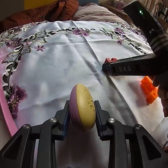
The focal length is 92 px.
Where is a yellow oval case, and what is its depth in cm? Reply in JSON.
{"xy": [83, 106], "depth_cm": 8.9}
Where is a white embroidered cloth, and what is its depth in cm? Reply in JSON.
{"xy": [57, 67], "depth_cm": 18.2}
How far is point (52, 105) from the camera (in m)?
0.132
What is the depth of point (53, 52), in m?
0.207
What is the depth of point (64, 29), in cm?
28.9
